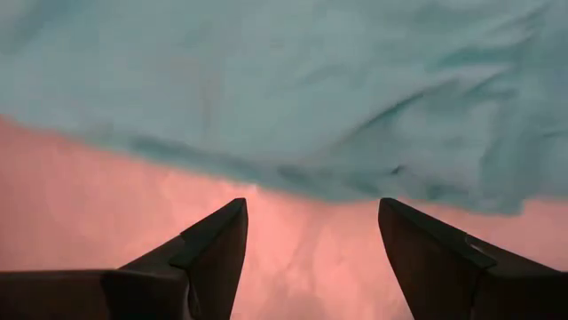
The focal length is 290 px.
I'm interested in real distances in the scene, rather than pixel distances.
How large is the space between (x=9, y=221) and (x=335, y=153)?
0.901 feet

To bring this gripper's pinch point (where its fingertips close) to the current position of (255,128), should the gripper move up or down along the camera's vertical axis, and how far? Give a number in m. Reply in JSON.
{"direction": "up", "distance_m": 0.045}

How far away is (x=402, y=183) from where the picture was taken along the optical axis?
0.678 ft

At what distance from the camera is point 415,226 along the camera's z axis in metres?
0.081

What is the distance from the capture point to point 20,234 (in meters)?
0.237

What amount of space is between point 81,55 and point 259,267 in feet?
0.715

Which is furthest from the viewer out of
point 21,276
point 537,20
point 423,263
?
point 537,20

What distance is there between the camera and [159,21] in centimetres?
21.7

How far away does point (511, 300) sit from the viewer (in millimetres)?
51

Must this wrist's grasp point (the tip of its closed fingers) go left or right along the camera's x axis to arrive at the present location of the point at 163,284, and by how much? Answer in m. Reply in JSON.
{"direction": "left", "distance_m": 0.031}

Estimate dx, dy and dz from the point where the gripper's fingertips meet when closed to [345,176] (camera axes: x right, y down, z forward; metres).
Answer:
(0.033, -0.009, 0.101)

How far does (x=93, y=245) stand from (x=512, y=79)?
339 mm

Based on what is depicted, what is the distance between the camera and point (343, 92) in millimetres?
207

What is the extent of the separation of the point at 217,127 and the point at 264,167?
1.82 inches

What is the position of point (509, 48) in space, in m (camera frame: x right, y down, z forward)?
(0.152, -0.078, 0.194)

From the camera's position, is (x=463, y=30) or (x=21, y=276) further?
(x=463, y=30)

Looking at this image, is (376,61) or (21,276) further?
(376,61)

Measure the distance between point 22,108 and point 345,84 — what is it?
25.9 centimetres

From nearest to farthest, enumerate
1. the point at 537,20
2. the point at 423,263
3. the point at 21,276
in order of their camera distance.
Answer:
the point at 21,276 → the point at 423,263 → the point at 537,20

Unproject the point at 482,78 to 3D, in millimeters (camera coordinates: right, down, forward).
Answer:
(135, -58, 197)

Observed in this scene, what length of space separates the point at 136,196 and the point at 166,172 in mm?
33

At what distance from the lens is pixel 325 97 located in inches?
8.22

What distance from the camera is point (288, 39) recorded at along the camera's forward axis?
8.23 inches

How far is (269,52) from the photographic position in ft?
0.692

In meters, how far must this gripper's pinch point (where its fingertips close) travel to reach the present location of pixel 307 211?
0.108

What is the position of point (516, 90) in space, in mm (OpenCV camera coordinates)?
(158, -50, 195)
